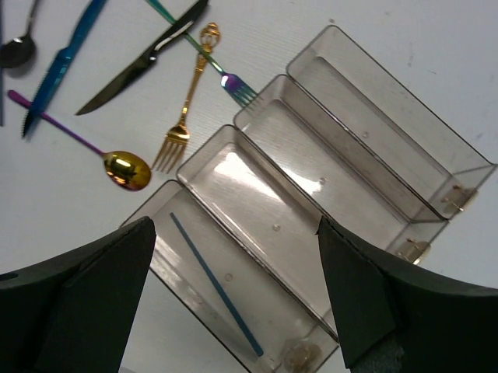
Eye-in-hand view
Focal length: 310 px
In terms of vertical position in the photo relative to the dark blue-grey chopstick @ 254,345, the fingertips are further up.
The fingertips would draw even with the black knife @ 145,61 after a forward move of 27.5 centimetres.
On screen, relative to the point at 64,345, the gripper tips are higher.
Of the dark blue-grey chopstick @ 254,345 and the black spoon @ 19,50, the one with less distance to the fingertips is the dark blue-grey chopstick.
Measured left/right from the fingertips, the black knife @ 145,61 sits 12.2 centimetres to the left.
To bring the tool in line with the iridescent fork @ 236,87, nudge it left.
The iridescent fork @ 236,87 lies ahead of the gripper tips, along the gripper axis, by 25.3 centimetres.
